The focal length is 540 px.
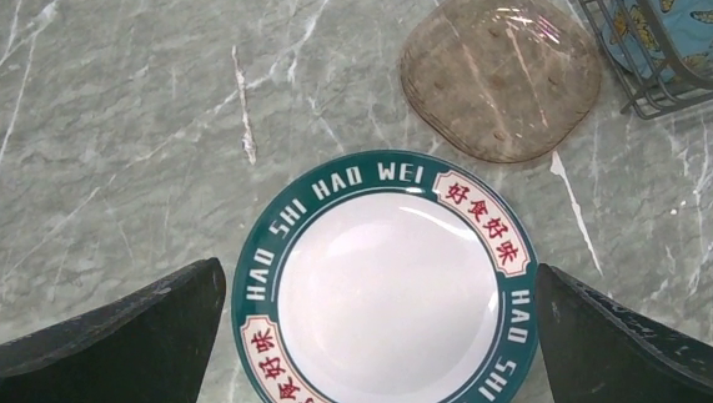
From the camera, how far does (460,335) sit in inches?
13.87

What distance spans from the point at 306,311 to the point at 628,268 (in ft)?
0.756

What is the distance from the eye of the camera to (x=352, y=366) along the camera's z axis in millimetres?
351

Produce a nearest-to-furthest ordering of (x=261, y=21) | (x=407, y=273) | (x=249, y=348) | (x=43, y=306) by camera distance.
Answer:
1. (x=249, y=348)
2. (x=407, y=273)
3. (x=43, y=306)
4. (x=261, y=21)

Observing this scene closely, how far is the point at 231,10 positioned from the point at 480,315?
0.319 m

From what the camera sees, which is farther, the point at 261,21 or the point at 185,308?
the point at 261,21

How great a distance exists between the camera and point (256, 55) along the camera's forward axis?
44.7 centimetres

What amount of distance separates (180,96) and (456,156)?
0.734 ft

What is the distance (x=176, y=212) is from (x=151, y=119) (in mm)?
82

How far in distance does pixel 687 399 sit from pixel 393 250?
30.7cm

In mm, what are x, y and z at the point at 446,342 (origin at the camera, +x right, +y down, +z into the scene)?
(60, 93, 352)

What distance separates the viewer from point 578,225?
1.260 ft

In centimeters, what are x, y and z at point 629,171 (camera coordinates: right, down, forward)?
(20.7, -2.3, 39.2)

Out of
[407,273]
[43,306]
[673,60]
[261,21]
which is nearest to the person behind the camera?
[673,60]

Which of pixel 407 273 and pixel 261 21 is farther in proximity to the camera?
pixel 261 21

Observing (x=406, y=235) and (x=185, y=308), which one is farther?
(x=406, y=235)

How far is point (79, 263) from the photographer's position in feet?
1.341

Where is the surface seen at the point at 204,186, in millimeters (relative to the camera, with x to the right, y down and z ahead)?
(-114, -11, 418)

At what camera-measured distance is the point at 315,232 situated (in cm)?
37.7

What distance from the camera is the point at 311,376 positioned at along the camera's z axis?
0.348 meters

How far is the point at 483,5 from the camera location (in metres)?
0.434

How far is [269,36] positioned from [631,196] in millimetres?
312

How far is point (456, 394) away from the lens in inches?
13.19
